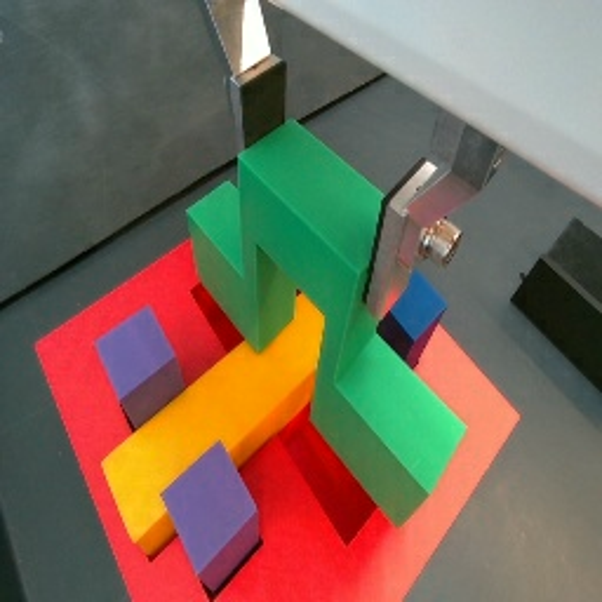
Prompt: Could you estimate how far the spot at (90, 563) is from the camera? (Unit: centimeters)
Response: The spot at (90, 563) sits about 23.4 centimeters away.

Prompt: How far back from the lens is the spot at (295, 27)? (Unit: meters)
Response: Around 0.425 meters.

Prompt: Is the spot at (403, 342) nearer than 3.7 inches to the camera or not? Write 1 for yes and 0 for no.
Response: 0

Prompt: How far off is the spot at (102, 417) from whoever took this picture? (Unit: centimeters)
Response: The spot at (102, 417) sits about 22.2 centimeters away.

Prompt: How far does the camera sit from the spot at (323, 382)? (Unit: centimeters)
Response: Maybe 17.4 centimeters.

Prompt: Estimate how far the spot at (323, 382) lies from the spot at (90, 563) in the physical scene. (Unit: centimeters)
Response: Best guess: 18.4 centimeters.

